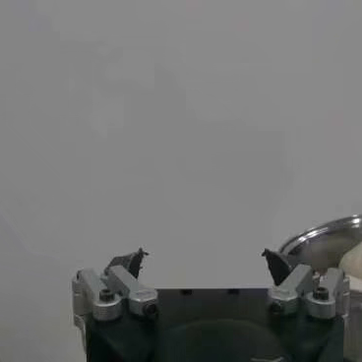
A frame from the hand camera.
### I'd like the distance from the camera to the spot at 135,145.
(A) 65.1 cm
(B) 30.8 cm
(A) 65.1 cm

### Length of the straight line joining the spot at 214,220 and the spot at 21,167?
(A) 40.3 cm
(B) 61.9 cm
(A) 40.3 cm

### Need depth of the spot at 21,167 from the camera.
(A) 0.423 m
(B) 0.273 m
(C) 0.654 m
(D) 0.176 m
(C) 0.654 m

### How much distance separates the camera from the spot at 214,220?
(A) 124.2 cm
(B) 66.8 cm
(B) 66.8 cm

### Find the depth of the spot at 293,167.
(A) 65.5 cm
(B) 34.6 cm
(A) 65.5 cm

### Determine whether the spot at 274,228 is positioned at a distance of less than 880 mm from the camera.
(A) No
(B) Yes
(B) Yes

